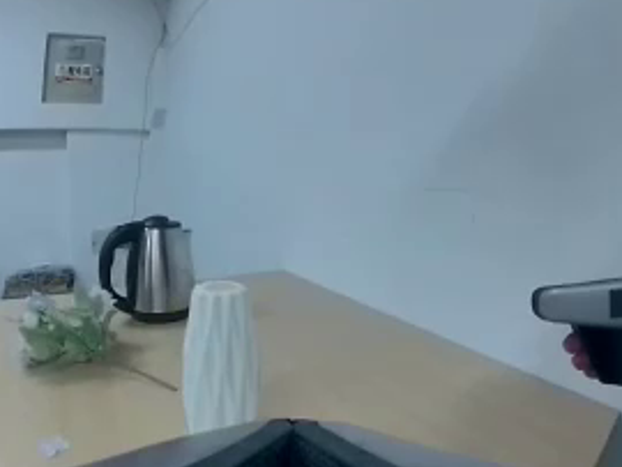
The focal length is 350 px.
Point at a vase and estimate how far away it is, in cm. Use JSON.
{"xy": [220, 355], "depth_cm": 27.6}
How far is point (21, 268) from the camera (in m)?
2.36
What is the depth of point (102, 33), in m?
2.21
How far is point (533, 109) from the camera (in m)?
0.48
